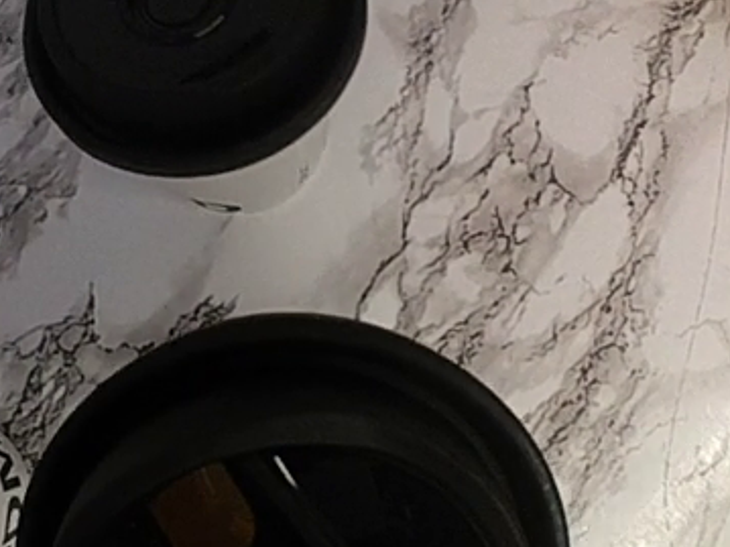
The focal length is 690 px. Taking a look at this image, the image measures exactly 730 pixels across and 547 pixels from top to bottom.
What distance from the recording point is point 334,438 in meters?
0.09

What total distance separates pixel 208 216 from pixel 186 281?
0.03 meters

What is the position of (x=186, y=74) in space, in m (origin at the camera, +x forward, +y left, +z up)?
(0.144, 0.039, 0.044)

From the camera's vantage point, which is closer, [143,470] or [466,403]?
[143,470]

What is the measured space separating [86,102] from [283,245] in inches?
4.84

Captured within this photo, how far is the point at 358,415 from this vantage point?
88 millimetres

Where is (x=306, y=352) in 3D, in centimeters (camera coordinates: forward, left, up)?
(9.9, 0.9, -1.2)

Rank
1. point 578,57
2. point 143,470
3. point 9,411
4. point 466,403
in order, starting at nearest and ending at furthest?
point 143,470, point 466,403, point 9,411, point 578,57

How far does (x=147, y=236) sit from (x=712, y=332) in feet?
0.77

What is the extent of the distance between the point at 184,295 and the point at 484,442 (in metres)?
0.18

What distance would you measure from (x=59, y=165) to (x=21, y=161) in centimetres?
1.9

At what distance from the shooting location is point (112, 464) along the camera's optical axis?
0.09m

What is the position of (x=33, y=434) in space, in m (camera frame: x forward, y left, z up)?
(0.248, 0.131, -0.065)

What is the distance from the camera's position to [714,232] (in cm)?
26.9

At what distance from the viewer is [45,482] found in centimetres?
9.3

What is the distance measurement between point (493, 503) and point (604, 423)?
0.611 feet

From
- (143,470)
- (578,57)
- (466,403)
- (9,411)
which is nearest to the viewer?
(143,470)

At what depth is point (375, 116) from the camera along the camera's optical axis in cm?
26.9

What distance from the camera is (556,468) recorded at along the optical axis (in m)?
0.25

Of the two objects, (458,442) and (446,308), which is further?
(446,308)

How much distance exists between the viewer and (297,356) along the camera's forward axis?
0.10 m

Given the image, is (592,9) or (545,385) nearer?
(545,385)

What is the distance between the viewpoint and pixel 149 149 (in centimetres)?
15.1
